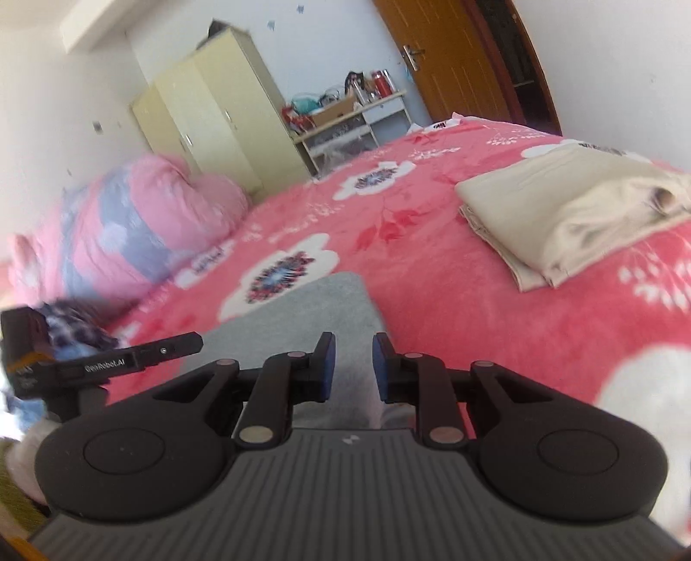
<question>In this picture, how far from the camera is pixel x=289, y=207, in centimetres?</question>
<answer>About 101.4 centimetres</answer>
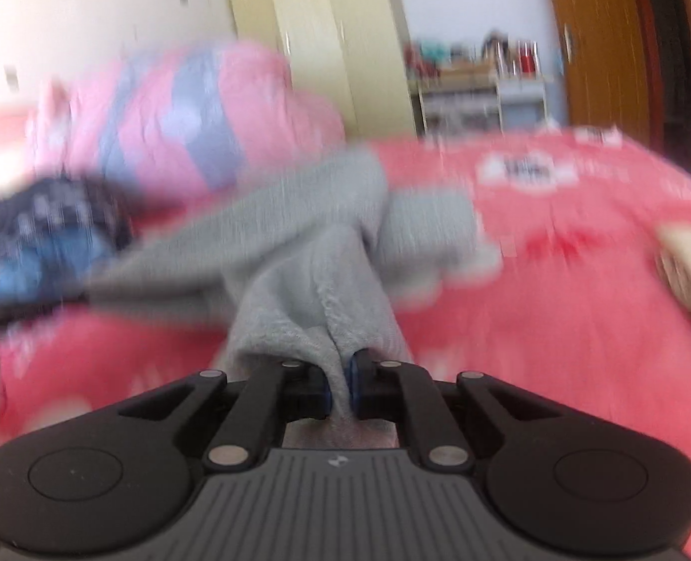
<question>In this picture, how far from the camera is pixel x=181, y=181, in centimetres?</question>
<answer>About 86.5 centimetres</answer>
